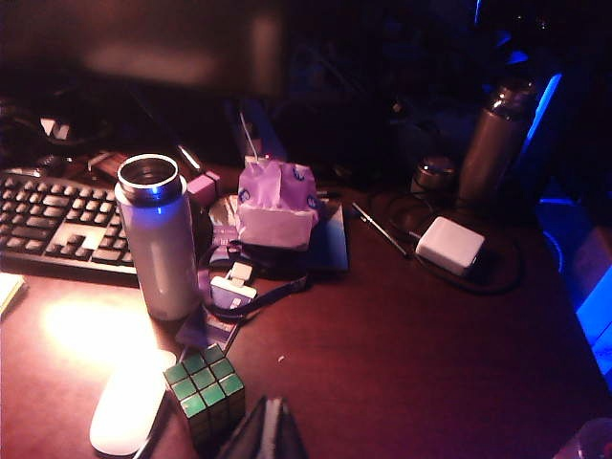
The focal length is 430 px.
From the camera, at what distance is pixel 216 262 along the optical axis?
0.592 meters

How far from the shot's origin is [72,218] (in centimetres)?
59.4

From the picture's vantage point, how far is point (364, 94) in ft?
3.024

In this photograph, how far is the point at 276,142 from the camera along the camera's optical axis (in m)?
0.779

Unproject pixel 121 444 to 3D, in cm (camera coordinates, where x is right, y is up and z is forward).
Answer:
(-18.0, -20.0, 40.8)

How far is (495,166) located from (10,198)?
2.324 ft

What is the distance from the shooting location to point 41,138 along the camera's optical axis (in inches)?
26.20

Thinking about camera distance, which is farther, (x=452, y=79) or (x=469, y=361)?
(x=452, y=79)

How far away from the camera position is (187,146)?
79.9cm

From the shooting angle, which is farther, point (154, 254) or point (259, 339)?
point (259, 339)

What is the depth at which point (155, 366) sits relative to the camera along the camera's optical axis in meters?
0.466

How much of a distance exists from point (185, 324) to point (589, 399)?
1.556 feet

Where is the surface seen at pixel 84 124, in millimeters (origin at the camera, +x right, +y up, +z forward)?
(-401, 185, 763)

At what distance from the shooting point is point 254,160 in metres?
0.741

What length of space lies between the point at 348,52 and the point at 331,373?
733 millimetres

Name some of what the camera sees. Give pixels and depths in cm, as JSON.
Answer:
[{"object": "white mouse", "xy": [126, 401], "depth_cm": 43.3}]

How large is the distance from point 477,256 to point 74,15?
696mm

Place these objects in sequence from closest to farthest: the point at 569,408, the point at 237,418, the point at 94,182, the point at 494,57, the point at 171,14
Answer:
the point at 237,418, the point at 569,408, the point at 171,14, the point at 94,182, the point at 494,57
